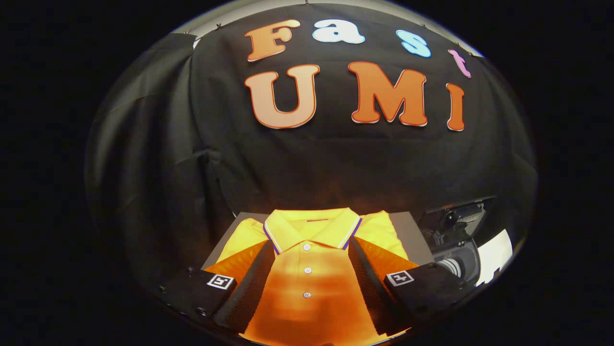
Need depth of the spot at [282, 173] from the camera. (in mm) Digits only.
716
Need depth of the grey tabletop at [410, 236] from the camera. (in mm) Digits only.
228
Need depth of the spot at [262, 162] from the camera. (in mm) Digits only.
696
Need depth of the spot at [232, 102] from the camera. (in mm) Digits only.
567
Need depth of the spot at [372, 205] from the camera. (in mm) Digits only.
765
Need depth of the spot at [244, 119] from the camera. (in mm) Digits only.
604
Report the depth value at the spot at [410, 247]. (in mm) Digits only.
204
